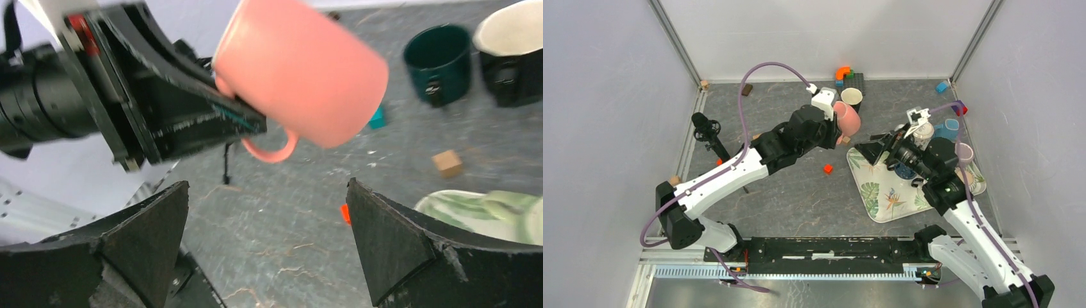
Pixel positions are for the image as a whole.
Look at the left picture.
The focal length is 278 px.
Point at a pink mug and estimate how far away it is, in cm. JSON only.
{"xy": [300, 71], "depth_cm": 16.6}
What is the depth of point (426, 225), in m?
0.09
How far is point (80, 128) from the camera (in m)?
0.18
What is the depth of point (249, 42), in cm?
15.8
